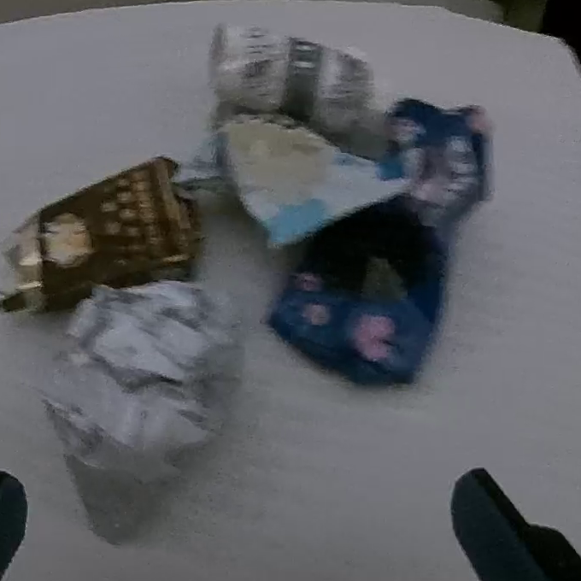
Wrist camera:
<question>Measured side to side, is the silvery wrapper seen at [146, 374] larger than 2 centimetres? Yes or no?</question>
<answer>yes</answer>
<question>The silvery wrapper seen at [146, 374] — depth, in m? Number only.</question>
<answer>0.157</answer>
